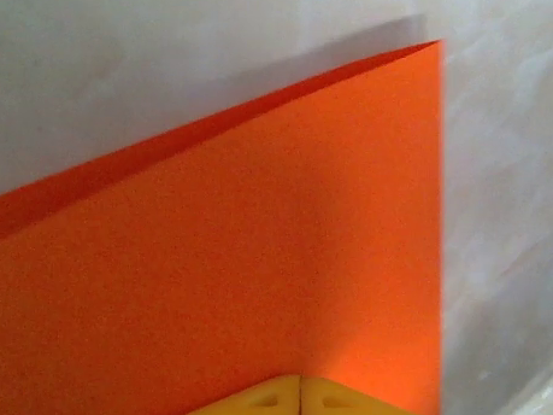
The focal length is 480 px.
**For this image, determine the depth of pixel (528, 329). [cm]**
Approximately 17.9 cm.

**Can you see whether pixel (431, 134) or the sheet located at (221, 259) is farther from the camera?**
Pixel (431, 134).

**how far away is pixel (59, 179) from the sheet located at (221, 259)
[cm]**
Approximately 2.6 cm.

**Let me know the depth of pixel (389, 322). [cm]**
Approximately 11.0 cm.

**Check if pixel (510, 258) is closer to camera than pixel (59, 179).**
No.

**How far off is pixel (339, 47) from whoever took this picture, in cm?**
Approximately 8.3 cm.

**I want to know how far pixel (317, 246) is from the camera. [cm]**
Approximately 8.7 cm.

**Please compute the straight-line distance between pixel (339, 47) and pixel (431, 134). [cm]**
Approximately 3.0 cm.

